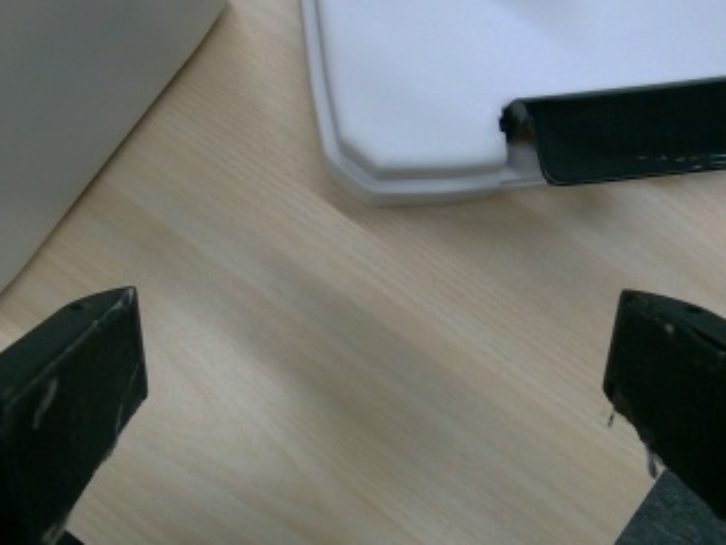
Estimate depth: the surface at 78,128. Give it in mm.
145 mm
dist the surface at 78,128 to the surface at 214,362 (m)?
0.087 m
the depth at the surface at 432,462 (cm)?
17.2 cm
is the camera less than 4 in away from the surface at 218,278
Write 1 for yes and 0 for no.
0
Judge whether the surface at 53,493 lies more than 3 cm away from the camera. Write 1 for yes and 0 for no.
1
